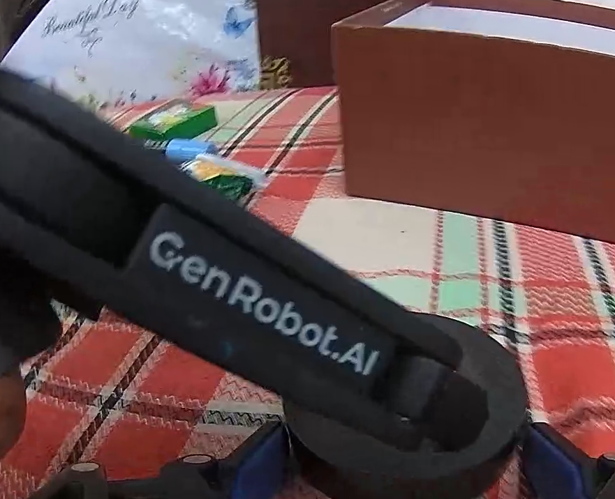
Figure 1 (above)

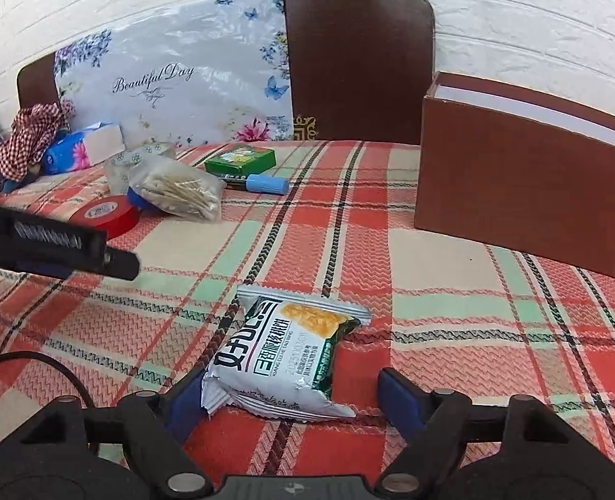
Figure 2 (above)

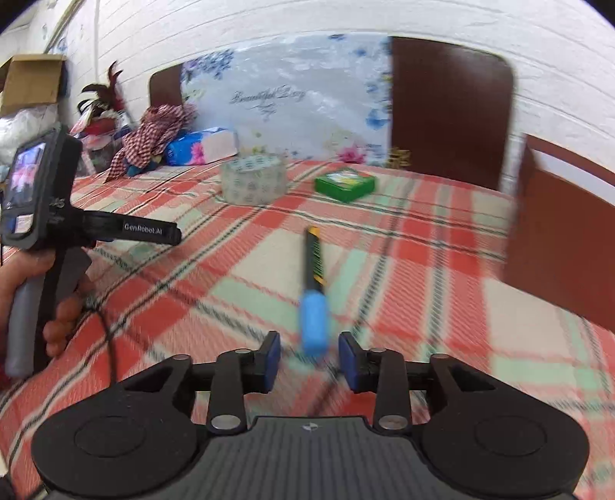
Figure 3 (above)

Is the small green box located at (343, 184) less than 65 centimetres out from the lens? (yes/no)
yes
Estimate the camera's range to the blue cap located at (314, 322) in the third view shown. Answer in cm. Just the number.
16
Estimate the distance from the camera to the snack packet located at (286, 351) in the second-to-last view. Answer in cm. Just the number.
14
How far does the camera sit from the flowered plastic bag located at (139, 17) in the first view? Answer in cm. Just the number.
57
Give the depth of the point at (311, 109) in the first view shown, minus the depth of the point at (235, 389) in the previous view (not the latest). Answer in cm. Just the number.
33
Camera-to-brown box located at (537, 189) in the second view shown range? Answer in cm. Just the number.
22
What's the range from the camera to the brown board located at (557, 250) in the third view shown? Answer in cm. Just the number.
16
